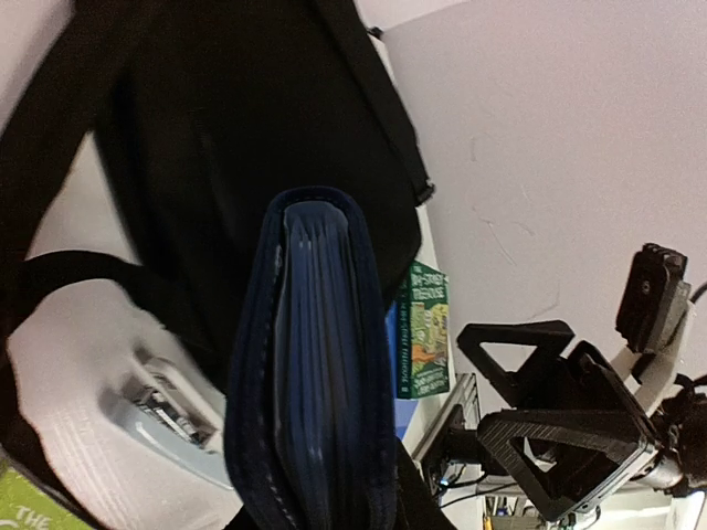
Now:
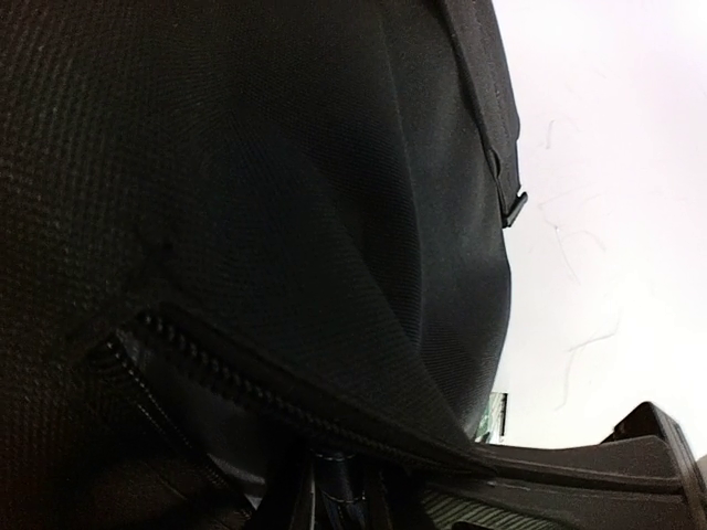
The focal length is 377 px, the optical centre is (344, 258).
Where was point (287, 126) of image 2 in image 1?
[264, 133]
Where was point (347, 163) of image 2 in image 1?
[291, 149]
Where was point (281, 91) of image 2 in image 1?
[261, 120]
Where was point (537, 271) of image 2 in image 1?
[481, 260]
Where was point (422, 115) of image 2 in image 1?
[332, 130]
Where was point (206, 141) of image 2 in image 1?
[236, 135]
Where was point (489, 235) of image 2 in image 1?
[394, 202]
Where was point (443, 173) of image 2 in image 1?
[349, 160]
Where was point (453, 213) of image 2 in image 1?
[359, 182]
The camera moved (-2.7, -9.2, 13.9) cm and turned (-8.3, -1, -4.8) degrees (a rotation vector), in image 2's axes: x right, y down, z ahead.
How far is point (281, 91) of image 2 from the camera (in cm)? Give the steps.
Same point in image 1: (261, 120)
Lens distortion: too large to triangulate
Estimated depth ≈ 9.6 cm
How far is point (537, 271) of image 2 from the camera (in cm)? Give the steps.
Same point in image 1: (481, 260)
Lens distortion: too large to triangulate
Estimated depth ≈ 54.0 cm
